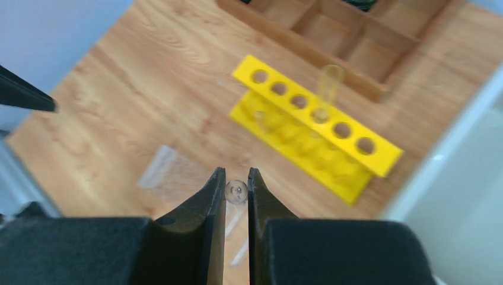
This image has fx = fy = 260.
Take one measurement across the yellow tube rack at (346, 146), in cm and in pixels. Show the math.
Physical size ≈ 22.7 cm
Edges: (246, 93), (372, 175)
Size in pixels = √((372 - 246)² + (175 - 93)²) = 150 px
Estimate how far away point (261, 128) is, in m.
0.395
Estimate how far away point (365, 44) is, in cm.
41.5
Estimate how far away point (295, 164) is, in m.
0.390
